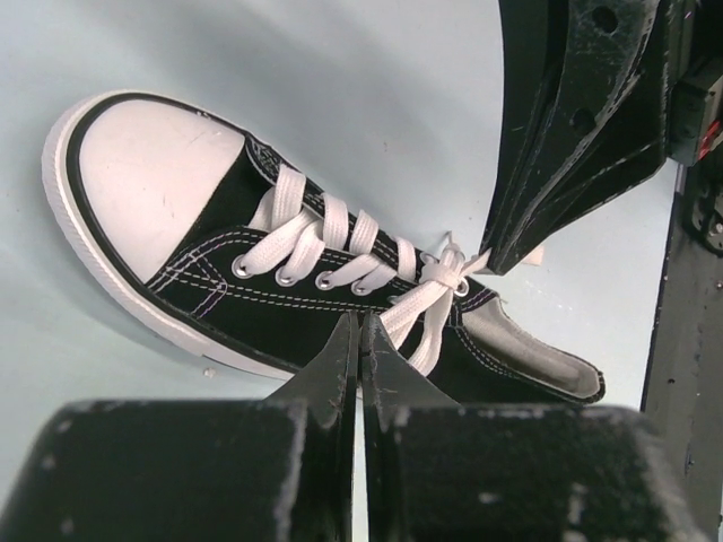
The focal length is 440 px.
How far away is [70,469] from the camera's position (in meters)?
0.031

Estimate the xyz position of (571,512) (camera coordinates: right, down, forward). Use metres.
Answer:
(0.014, 0.016, 0.030)

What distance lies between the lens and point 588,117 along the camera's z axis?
0.136 metres

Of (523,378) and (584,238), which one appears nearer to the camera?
(523,378)

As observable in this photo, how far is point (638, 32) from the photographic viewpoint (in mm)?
109

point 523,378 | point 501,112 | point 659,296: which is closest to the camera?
point 523,378

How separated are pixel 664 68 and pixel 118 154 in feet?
0.569

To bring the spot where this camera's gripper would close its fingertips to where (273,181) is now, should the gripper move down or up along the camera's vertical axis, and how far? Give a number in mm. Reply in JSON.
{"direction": "up", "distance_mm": 52}

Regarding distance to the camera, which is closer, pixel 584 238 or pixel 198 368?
pixel 198 368

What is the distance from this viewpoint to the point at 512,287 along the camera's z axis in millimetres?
294

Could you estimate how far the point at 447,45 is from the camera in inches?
11.70

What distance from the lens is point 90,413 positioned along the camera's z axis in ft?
0.112

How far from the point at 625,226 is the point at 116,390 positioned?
38.6 cm

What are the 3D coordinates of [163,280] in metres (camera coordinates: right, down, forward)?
(-0.073, 0.002, 0.159)

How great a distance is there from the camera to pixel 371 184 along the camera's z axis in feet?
0.823

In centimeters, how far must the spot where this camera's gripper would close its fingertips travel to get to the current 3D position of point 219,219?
6.6

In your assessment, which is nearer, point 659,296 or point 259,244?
point 259,244

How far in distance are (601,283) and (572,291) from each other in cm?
3.8

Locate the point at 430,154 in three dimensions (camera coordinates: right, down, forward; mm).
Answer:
(41, -75, 276)

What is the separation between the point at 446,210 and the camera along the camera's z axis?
276 millimetres

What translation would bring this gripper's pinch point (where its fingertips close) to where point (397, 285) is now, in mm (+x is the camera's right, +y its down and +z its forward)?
(15, -13, 28)

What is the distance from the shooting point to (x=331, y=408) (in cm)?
7.5

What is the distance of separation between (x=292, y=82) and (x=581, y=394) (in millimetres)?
216

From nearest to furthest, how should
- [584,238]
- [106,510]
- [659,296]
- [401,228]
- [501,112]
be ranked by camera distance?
[106,510], [401,228], [501,112], [584,238], [659,296]

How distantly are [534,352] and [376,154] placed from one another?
138mm

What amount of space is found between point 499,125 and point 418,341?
0.202 meters

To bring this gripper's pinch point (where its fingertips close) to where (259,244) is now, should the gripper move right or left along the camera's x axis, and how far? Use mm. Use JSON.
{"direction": "left", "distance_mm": 37}
